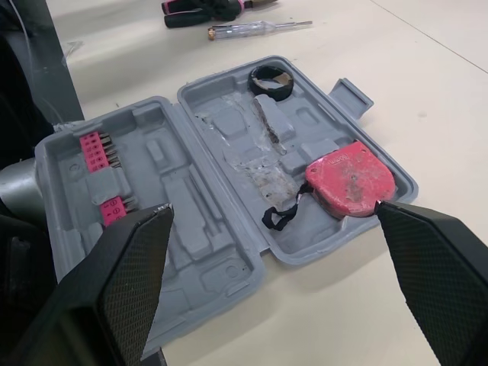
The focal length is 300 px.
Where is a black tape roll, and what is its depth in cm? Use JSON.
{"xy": [270, 80], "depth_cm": 30.5}
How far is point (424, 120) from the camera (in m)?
0.284
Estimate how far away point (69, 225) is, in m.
0.221
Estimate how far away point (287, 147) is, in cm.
25.6
